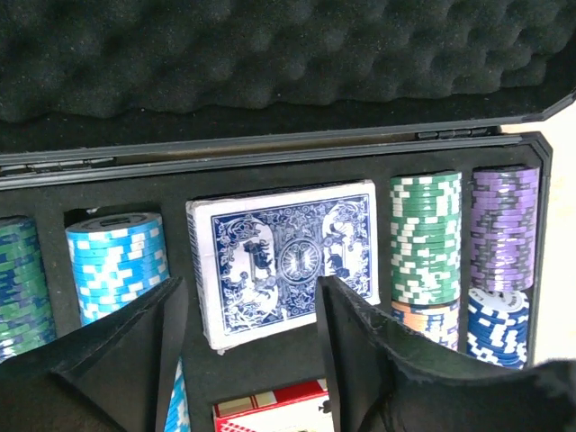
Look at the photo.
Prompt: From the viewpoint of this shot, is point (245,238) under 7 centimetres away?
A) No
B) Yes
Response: A)

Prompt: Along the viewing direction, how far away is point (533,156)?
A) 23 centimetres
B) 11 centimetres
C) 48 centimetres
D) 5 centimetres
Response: A)

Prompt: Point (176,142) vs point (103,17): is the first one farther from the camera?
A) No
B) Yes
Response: B)

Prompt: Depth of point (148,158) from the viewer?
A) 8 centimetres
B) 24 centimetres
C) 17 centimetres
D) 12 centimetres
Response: C)

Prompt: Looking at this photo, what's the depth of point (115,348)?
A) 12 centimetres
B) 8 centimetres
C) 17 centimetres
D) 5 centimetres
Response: B)

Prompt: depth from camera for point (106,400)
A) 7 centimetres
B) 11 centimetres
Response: A)

